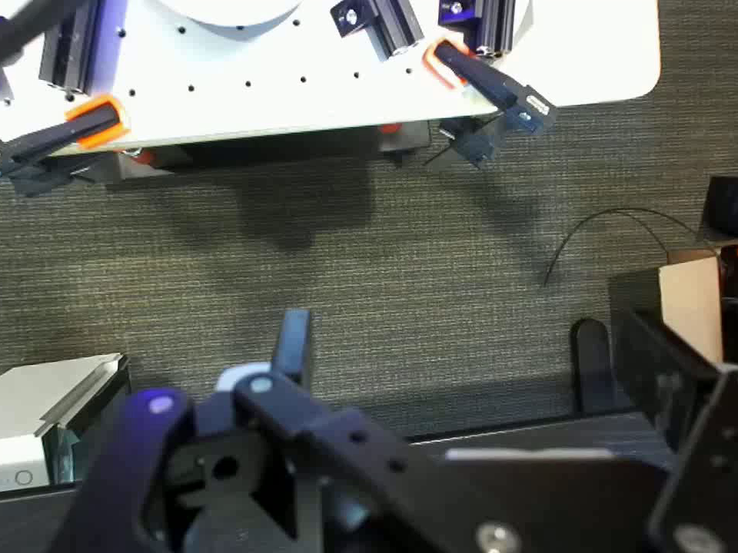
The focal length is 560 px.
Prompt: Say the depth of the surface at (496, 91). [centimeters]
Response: 43.5 cm.

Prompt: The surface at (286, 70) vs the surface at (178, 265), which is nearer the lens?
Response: The surface at (286, 70).

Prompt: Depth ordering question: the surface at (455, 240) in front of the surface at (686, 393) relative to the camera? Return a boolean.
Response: False

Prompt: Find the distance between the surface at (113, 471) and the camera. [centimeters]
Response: 9.0 cm.

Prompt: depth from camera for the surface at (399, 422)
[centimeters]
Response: 125.6 cm.

